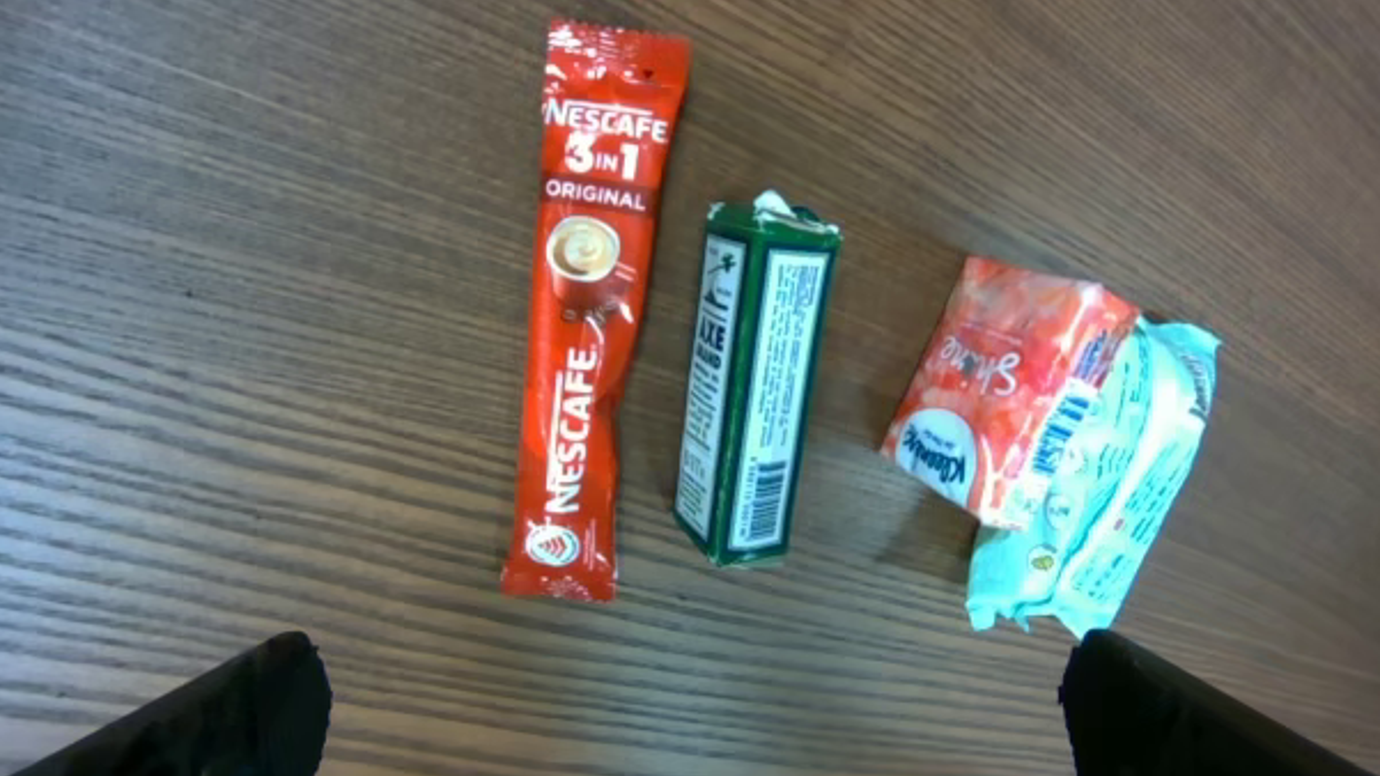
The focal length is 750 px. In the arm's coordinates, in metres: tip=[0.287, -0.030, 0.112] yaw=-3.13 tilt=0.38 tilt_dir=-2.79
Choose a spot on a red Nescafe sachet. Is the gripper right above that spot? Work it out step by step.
Red Nescafe sachet: pixel (588, 338)
Going straight down, the gripper lands at: (542, 400)
Error right in the picture: about 0.012 m
Error up in the picture: about 0.016 m
Picture right, in the arm's axes = (cos(yaw), sin(yaw)) = (cos(-3.13), sin(-3.13)) = (-1.000, -0.012)
Picture up, in the arm's axes = (-sin(yaw), cos(yaw)) = (0.012, -1.000)
Move = error right * picture right + error up * picture up = 0.012 * (-1.000, -0.012) + 0.016 * (0.012, -1.000) = (-0.012, -0.016) m
New position = tip + move = (0.287, -0.030) + (-0.012, -0.016) = (0.275, -0.046) m
Distance to move = sqrt((-0.012)^2 + (-0.016)^2) = 0.02000 m
Lined up (within 0.02 m)? 0.02000 >= 0.02, so no
